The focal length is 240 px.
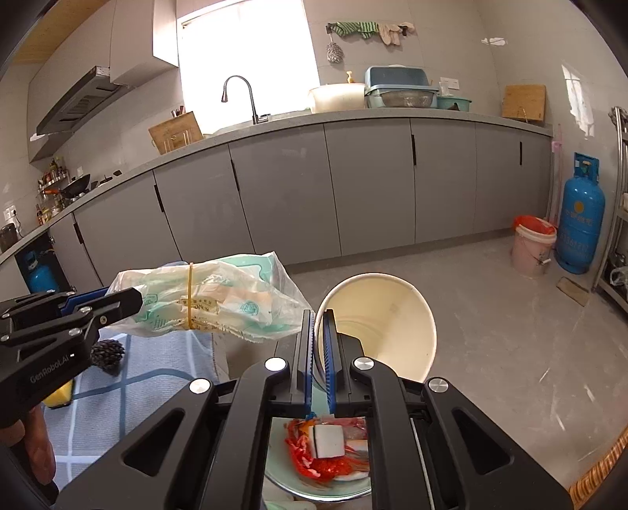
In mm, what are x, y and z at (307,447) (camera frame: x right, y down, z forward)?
(-10, 275, 272)

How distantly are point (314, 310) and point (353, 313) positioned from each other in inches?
35.92

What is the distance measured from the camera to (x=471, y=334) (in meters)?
0.728

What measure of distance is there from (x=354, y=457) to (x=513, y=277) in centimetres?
114.6

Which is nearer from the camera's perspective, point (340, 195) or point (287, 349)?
point (287, 349)

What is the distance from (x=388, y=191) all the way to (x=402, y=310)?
1060 millimetres

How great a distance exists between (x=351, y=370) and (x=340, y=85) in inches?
44.45

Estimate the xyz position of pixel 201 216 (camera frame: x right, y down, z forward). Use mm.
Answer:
(-549, -201, 1083)

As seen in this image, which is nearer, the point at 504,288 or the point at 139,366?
the point at 139,366

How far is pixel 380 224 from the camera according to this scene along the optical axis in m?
1.161

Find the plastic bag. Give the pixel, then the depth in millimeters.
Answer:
(220,302), 158 millimeters

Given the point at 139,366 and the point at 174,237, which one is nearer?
the point at 139,366

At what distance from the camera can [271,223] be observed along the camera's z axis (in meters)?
1.127

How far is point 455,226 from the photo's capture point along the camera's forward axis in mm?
1181

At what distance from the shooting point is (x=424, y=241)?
1.218 meters

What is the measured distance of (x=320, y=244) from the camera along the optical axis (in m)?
1.195

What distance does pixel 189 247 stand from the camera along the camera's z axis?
3.788 feet

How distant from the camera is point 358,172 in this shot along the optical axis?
3.385 feet
